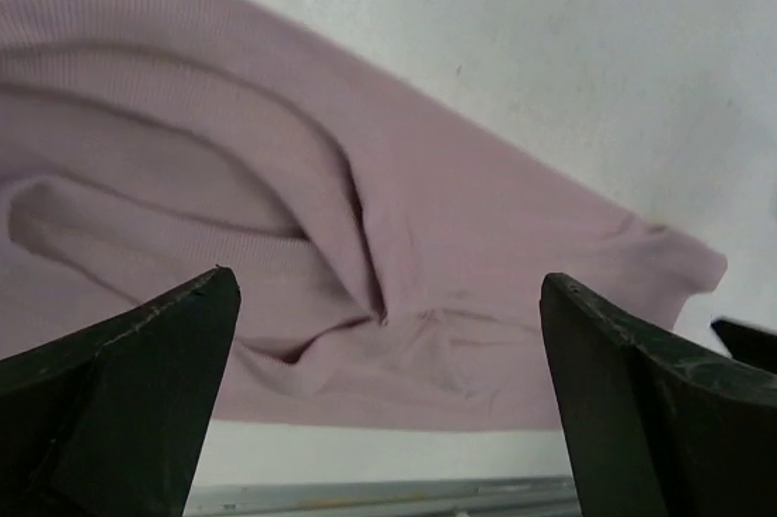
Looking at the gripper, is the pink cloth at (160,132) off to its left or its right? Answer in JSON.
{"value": "left"}
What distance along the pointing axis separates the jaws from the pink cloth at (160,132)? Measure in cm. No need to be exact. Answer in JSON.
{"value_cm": 7}
